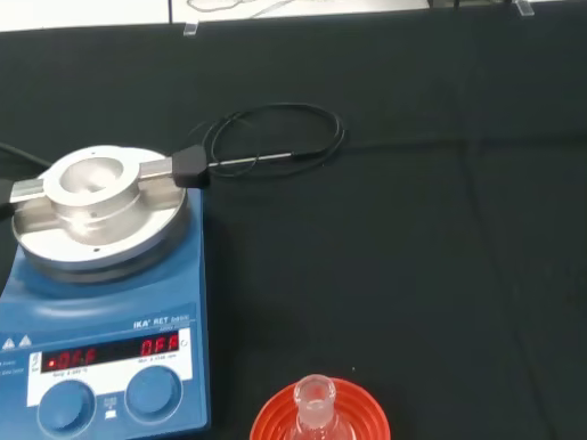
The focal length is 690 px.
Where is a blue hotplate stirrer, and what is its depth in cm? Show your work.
Pixel: (102, 343)
Endpoints: (2, 293), (204, 291)
Span in the image = sqrt((204 - 2)**2 + (293 - 291)**2) = 202 px
True span ~ 15.9 cm
Depth = focal length * true span / span in the image = 690 * 15.9 / 202 = 54.3 cm
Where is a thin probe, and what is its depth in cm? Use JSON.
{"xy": [268, 159], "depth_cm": 77.9}
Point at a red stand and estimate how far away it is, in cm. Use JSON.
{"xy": [277, 421], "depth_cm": 48.4}
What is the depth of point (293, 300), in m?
0.623
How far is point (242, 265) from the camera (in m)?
0.657
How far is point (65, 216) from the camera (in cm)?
56.5
